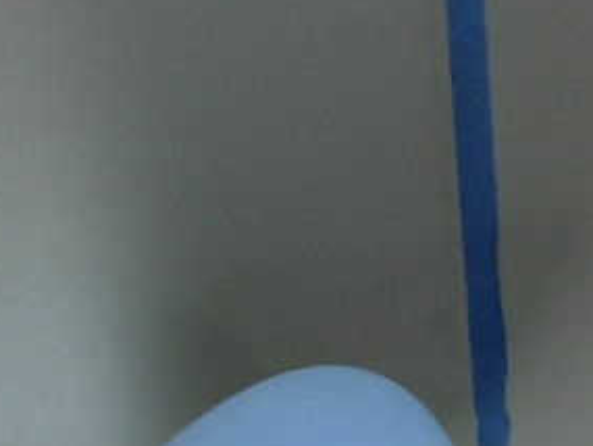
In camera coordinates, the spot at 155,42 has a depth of 25.7 cm.
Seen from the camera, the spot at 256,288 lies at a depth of 25.7 cm.
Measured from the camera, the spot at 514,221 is 25.1 cm away.
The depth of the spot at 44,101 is 26.0 cm.
